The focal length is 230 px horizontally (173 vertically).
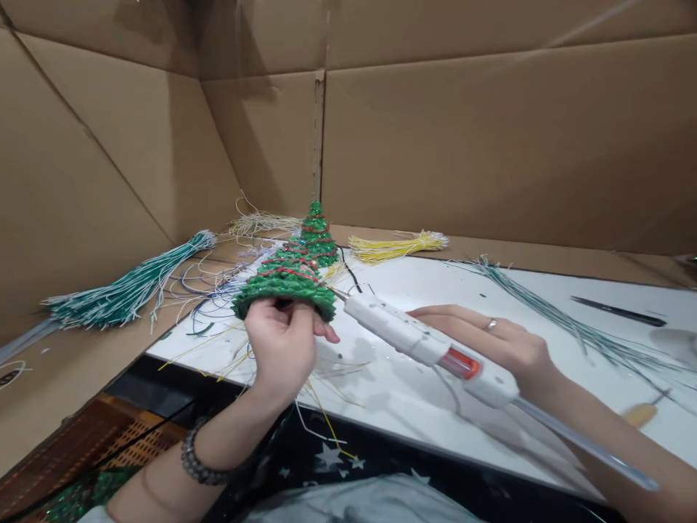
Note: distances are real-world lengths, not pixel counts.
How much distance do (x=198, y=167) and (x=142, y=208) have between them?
0.642 ft

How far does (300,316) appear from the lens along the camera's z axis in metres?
0.198

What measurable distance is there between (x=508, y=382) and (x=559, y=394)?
0.086 meters

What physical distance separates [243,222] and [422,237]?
484 mm

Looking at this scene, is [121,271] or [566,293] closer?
[121,271]

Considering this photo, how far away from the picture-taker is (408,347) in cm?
15.7

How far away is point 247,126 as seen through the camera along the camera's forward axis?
54.5cm

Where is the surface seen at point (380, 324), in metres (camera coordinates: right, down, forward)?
(0.021, 0.058, 0.166)

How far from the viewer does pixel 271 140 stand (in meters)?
0.564

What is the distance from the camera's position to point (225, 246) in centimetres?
51.5

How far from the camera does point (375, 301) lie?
18.2cm

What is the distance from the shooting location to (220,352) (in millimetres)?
269

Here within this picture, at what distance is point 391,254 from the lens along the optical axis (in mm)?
542

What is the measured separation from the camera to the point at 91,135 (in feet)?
0.963

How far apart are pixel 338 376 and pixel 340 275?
236 mm

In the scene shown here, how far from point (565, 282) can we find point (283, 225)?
631 millimetres

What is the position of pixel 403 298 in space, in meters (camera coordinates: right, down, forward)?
(0.090, 0.086, 0.424)

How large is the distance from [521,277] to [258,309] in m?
0.528

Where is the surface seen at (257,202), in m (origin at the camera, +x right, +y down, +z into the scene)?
(-0.296, -0.254, 0.708)
